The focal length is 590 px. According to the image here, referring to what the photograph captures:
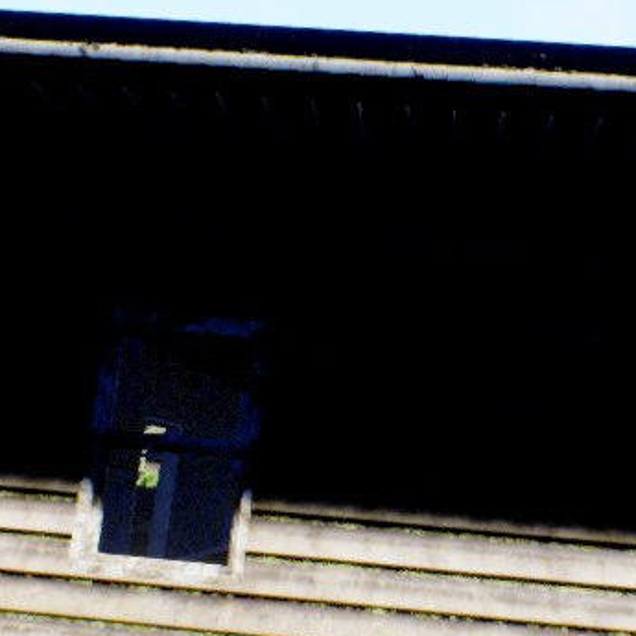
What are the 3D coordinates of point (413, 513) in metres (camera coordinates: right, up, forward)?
(0.57, -1.16, 3.30)

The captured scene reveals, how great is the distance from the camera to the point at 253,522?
345cm

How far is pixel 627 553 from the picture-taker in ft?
9.87

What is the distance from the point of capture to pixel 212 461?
1107cm

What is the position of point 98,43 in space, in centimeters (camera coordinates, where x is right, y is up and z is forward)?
(-91, 116, 296)

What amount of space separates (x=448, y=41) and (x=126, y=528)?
7457mm

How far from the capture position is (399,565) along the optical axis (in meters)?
3.23

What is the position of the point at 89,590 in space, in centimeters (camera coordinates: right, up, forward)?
(-133, -163, 352)

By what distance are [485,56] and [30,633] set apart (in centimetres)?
390

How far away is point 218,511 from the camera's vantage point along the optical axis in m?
11.4

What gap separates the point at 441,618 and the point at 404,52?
2871 mm

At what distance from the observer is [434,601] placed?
10.3 feet

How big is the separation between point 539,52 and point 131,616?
3595 mm

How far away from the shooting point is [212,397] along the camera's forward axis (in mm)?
10969

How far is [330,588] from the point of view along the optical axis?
3263 mm

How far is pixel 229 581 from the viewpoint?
337 centimetres
